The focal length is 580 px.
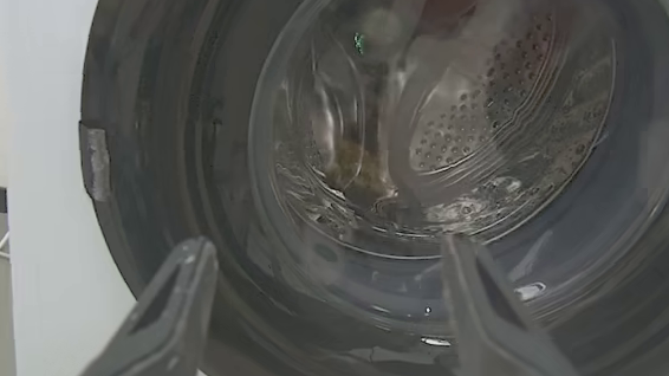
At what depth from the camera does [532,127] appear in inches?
18.08

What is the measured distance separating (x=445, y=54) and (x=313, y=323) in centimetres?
23.2

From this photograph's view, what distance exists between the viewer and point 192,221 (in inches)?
15.94

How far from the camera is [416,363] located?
478mm

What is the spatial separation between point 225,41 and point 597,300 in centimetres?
34.8

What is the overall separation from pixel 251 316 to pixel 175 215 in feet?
0.330

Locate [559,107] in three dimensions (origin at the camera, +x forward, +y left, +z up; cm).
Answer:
(44.7, -17.3, 6.2)

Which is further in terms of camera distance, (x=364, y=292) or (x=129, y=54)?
(x=364, y=292)

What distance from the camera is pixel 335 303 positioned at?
47.3 centimetres

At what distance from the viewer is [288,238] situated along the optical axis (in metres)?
0.463

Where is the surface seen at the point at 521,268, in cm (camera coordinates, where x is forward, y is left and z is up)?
(49.2, -16.0, -6.9)

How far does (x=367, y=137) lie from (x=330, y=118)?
34 millimetres

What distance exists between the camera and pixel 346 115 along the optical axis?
18.03 inches

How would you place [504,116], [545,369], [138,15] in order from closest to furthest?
1. [545,369]
2. [138,15]
3. [504,116]

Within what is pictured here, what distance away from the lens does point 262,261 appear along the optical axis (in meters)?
0.446

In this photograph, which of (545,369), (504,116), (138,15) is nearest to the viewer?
(545,369)

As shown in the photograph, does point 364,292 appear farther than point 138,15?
Yes

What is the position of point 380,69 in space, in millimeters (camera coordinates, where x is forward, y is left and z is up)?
(441, -34, 89)

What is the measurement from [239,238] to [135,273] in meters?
0.077

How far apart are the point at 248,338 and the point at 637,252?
0.309m

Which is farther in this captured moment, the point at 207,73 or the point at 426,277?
the point at 426,277

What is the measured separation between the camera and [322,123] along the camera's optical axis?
456mm

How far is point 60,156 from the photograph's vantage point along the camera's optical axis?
39.6 cm
